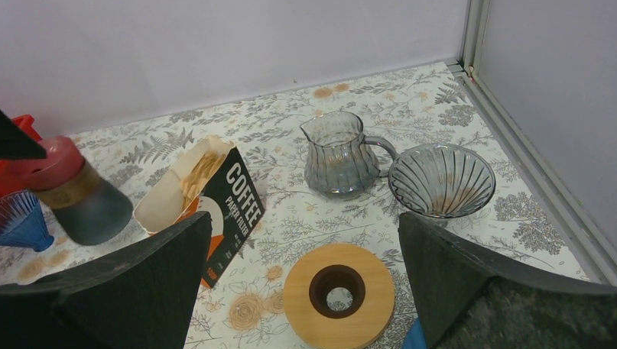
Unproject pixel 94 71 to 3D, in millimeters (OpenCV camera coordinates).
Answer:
(-447, -215, 682)

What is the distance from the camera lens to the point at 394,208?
17.54 inches

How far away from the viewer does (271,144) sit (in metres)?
0.591

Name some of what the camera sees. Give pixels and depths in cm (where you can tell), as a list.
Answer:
- coffee filters (195, 175): 39.8 cm
- glass pitcher (338, 156)
- ribbed glass dripper (442, 179)
- dark grey carafe (93, 213): 41.8 cm
- wooden ring (339, 295)

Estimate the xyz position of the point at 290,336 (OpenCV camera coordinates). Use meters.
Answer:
(-0.020, 0.176, 0.354)

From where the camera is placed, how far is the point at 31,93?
712 millimetres

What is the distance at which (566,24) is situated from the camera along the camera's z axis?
41.8 centimetres

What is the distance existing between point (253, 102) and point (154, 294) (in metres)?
0.641

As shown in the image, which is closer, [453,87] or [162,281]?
[162,281]

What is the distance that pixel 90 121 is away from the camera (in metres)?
0.768

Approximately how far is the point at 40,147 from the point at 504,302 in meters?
0.491

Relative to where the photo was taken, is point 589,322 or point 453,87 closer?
point 589,322

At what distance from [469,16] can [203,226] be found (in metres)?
0.683

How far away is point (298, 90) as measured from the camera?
2.303 feet

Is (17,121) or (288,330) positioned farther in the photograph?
(17,121)

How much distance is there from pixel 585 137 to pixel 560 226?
0.402ft

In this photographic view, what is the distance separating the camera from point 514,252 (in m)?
0.371

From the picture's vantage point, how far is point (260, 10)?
0.615 m
